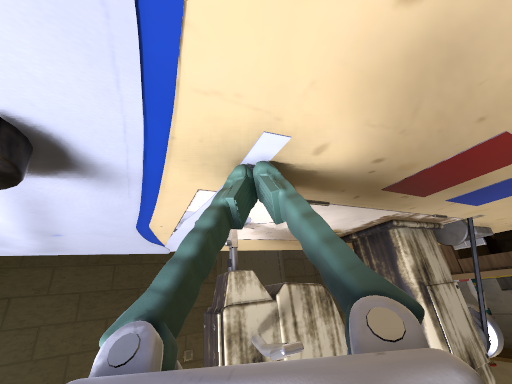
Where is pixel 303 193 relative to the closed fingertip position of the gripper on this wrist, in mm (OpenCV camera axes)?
(48, 10, 53)

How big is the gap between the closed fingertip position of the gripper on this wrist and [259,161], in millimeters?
20

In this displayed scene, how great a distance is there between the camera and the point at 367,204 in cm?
28.3

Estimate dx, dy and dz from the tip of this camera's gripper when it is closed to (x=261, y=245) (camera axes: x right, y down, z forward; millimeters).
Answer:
(11, 114, 275)

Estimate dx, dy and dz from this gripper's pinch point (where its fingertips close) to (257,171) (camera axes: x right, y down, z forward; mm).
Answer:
(1, -6, -18)

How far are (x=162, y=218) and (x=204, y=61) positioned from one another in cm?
20.1

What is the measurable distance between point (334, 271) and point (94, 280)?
101.87 inches

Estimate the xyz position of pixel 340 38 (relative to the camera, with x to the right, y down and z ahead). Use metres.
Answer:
(0.033, -0.060, 0.090)

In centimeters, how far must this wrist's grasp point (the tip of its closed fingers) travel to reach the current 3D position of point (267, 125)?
5.4

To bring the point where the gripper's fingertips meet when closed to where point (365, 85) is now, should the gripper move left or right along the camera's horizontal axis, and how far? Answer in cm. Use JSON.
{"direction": "right", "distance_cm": 5.4}

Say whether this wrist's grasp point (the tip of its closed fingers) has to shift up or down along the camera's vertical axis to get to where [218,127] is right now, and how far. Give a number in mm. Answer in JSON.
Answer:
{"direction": "up", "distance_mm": 28}

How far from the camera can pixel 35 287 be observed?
1.87 meters

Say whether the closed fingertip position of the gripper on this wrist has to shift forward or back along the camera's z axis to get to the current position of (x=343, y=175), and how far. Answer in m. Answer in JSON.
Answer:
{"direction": "forward", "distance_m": 0.025}

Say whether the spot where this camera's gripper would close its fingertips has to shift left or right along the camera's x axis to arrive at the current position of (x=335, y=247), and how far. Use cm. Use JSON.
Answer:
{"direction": "right", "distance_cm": 3.2}

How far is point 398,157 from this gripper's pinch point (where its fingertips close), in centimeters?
11.5

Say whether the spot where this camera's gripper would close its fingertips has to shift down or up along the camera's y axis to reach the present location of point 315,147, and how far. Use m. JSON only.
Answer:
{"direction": "up", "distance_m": 0.022}

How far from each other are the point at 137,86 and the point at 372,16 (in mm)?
96

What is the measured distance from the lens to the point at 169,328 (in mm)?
87

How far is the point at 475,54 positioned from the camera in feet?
0.34

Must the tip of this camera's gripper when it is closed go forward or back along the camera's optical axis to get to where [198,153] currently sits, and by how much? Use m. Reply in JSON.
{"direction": "back", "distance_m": 0.027}
